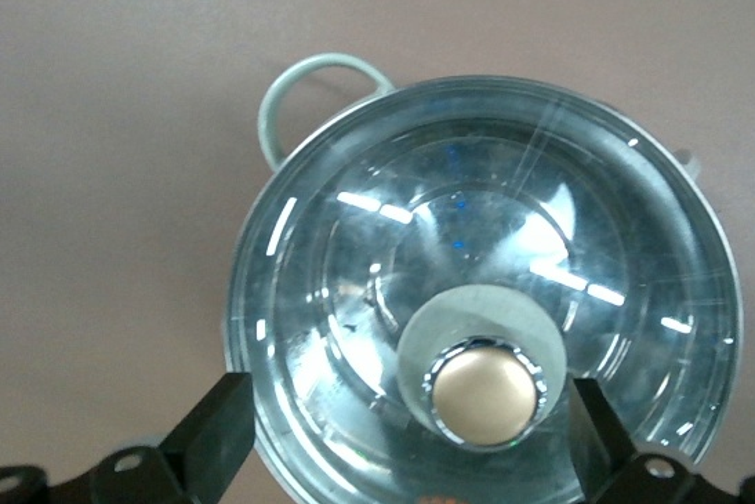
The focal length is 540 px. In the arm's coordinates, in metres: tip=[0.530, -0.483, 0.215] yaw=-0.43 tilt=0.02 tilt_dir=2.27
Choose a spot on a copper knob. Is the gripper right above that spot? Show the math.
Copper knob: pixel (483, 394)
Going straight down, the gripper lands at: (422, 354)
Offset right in the image ≈ 0.023 m
Offset up in the image ≈ -0.008 m
Image right, in the arm's axes = (cos(yaw), sin(yaw)) = (cos(-0.43), sin(-0.43)) = (0.909, -0.417)
Image up, in the arm's axes = (-sin(yaw), cos(yaw)) = (0.417, 0.909)
Move = offset right · image right + offset up · image up = 0.023 · (0.909, -0.417) + (-0.008) · (0.417, 0.909) = (0.018, -0.017) m
Target = tip + move = (0.530, -0.483) + (0.018, -0.017) = (0.548, -0.500) m
Length of the move = √(0.018² + (-0.017)²) = 0.025 m
Lined up (within 0.02 m)? 0.025 ≥ 0.02, so no
